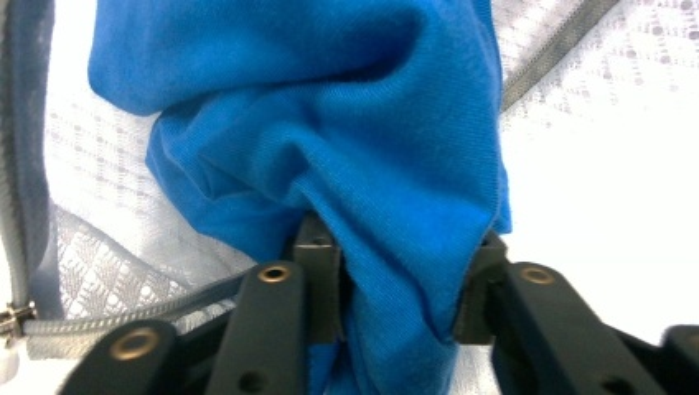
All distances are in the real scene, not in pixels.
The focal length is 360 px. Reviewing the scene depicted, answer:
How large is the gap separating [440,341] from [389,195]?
0.034 m

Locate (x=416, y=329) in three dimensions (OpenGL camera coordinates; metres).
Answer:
(0.014, -0.027, -0.073)

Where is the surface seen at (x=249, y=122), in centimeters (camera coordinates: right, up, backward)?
(-2.2, 1.7, -8.0)

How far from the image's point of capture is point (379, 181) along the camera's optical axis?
0.075m

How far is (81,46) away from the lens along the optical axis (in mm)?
148

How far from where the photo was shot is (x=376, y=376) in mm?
80

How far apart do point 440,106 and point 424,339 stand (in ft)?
0.157

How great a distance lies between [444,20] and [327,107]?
0.027m

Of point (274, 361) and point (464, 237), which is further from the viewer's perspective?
point (464, 237)

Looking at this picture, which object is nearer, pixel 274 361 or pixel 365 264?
pixel 274 361

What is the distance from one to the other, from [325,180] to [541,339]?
48mm

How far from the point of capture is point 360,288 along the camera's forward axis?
0.075 m

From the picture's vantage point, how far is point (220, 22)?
0.072 metres

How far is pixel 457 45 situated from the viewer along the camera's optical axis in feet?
0.209

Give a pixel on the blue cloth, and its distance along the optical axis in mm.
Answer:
(347,124), 73 mm

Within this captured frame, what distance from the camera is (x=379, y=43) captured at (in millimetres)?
66

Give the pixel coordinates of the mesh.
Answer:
(91, 165)

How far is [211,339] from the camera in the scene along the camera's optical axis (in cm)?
6.3
